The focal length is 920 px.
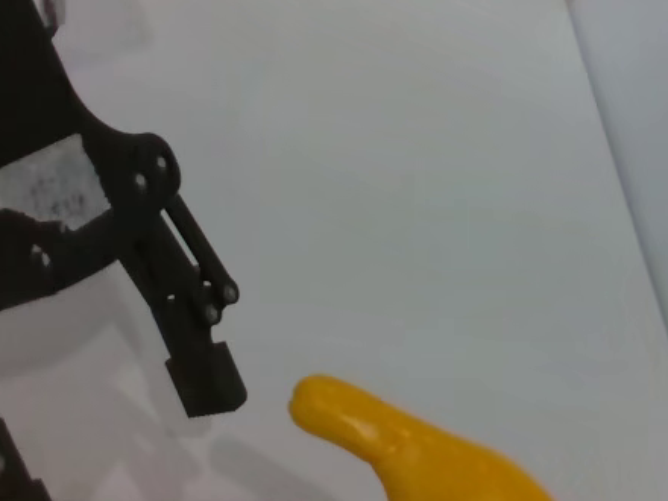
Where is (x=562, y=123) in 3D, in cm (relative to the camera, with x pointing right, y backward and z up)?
(13.3, -54.0, 7.4)

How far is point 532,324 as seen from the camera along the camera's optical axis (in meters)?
0.436

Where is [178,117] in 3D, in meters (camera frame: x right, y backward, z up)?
(-0.064, -0.378, 0.055)

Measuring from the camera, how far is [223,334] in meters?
0.338

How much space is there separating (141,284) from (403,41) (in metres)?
0.289

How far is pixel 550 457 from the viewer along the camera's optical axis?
0.399 m

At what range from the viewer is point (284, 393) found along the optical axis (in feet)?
1.112

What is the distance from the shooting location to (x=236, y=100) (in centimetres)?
40.1

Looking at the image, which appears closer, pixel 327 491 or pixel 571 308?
pixel 327 491

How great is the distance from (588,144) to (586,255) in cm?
8.8

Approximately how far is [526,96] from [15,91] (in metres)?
0.377

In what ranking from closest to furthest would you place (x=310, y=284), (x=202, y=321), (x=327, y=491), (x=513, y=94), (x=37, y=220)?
(x=37, y=220)
(x=202, y=321)
(x=327, y=491)
(x=310, y=284)
(x=513, y=94)

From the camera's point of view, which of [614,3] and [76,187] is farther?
[614,3]

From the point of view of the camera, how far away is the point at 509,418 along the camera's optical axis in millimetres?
397

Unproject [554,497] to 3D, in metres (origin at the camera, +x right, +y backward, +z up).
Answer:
(0.092, -0.389, -0.103)

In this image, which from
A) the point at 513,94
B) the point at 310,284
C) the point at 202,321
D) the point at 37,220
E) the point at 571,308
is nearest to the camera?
the point at 37,220

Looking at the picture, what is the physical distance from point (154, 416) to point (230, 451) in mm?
29

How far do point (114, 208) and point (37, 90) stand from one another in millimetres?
33

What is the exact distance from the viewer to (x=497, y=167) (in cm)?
48.3

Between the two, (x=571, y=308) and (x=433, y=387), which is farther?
(x=571, y=308)

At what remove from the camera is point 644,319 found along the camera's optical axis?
488 millimetres

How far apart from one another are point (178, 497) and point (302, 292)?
0.333 ft

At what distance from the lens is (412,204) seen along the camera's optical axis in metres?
0.431
